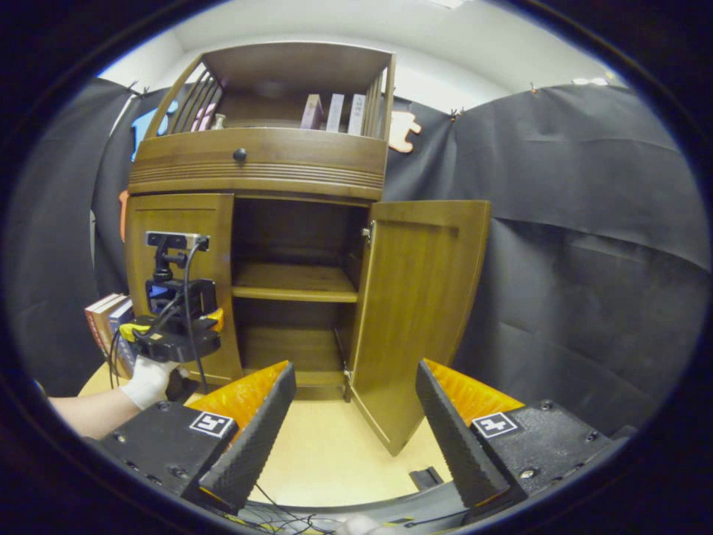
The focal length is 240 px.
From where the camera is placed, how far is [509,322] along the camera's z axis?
75.4 cm

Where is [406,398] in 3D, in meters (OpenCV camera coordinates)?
(0.083, 0.243, 0.327)

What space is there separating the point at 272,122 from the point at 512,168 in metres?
0.961

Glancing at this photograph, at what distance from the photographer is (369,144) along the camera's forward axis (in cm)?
42.7

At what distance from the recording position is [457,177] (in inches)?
42.83

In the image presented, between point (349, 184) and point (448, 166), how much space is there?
3.186ft

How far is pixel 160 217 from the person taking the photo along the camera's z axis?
35.9 cm

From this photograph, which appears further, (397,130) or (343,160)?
(397,130)

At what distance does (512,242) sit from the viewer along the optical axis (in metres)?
0.774

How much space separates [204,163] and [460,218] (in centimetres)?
46.2

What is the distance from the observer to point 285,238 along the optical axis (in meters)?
0.806

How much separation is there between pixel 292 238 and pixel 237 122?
0.567m

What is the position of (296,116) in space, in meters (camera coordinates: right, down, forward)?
(-0.220, -0.641, 0.695)

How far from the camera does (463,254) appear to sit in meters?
0.242

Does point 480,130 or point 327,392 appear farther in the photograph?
point 480,130

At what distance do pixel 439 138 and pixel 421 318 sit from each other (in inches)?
48.58

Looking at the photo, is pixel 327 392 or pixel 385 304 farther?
pixel 327 392

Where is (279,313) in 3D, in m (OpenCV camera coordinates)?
(-0.298, 0.200, 0.868)

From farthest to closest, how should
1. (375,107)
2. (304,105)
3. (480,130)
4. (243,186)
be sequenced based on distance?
(480,130)
(304,105)
(375,107)
(243,186)

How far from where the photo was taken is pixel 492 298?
857 millimetres

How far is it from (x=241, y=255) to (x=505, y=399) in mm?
857

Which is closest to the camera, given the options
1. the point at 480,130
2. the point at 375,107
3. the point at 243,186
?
the point at 243,186

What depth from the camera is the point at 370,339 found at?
0.454 m
